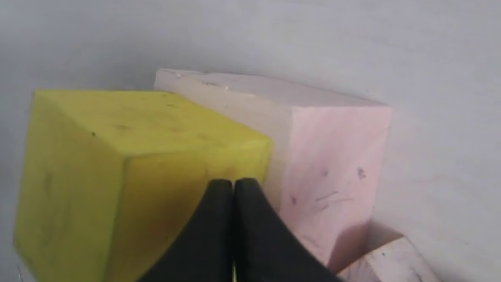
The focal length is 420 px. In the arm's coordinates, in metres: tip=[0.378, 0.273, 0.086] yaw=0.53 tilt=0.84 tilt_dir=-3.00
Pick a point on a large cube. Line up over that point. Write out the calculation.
Large cube: pixel (121, 165)
Going straight down, the gripper lands at: (319, 182)
Offset right in the picture ≈ -0.013 m
Offset up in the picture ≈ 0.016 m
Picture right, in the arm's axes = (cos(yaw), sin(yaw)) = (cos(0.53), sin(0.53)) = (0.863, 0.506)
Picture up, in the arm's axes = (-sin(yaw), cos(yaw)) = (-0.506, 0.863)
Move = offset right * picture right + offset up * picture up = -0.013 * (0.863, 0.506) + 0.016 * (-0.506, 0.863) = (-0.019, 0.007) m
New position = tip + move = (0.378, 0.273) + (-0.019, 0.007) = (0.359, 0.280) m
Length of the move = sqrt((-0.019)^2 + 0.007^2) = 0.02025 m
Lined up already (within 0.02 m)? 0.02025 >= 0.02, so no
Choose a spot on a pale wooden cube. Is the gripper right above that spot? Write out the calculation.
Pale wooden cube: pixel (328, 135)
Going straight down, the gripper lands at: (319, 182)
Offset right in the picture ≈ -0.002 m
Offset up in the picture ≈ 0.016 m
Picture right, in the arm's axes = (cos(yaw), sin(yaw)) = (cos(0.53), sin(0.53)) = (0.863, 0.506)
Picture up, in the arm's axes = (-sin(yaw), cos(yaw)) = (-0.506, 0.863)
Move = offset right * picture right + offset up * picture up = -0.002 * (0.863, 0.506) + 0.016 * (-0.506, 0.863) = (-0.010, 0.013) m
New position = tip + move = (0.378, 0.273) + (-0.010, 0.013) = (0.368, 0.286) m
Length of the move = sqrt((-0.010)^2 + 0.013^2) = 0.016 m
Lined up (within 0.02 m)? 0.016 < 0.02, so yes
